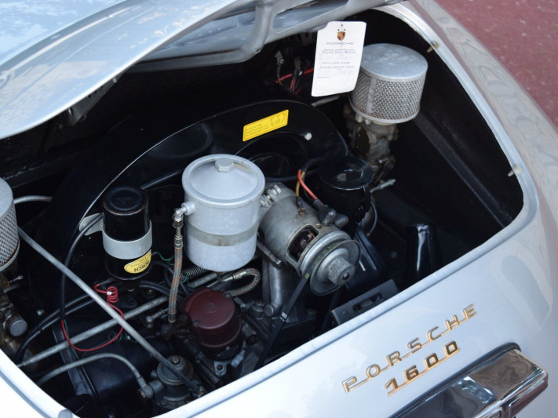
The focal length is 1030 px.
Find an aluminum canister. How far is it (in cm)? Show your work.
Location: (221, 210)
Edges: (218, 270), (224, 154)
Size in pixels = sqrt((224 - 218)^2 + (270 - 154)^2) = 116 px
Physical size: about 14.9 cm
Distance = focal length * physical size / size in pixels = 1030 * 14.9 / 116 = 132.3 cm
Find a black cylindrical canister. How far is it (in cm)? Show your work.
Location: (126, 232)
Edges: (124, 186), (129, 279)
Size in pixels = sqrt((129 - 124)^2 + (279 - 186)^2) = 93 px
Physical size: about 11.7 cm
Distance = focal length * physical size / size in pixels = 1030 * 11.7 / 93 = 129.6 cm
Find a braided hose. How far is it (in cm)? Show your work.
Location: (175, 282)
Edges: (170, 322), (180, 245)
Size in pixels = sqrt((180 - 170)^2 + (322 - 245)^2) = 78 px
Physical size: about 10.0 cm
Distance = focal length * physical size / size in pixels = 1030 * 10.0 / 78 = 132.1 cm
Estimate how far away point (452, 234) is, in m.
1.640
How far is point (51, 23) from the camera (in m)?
1.337
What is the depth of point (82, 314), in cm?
140.1
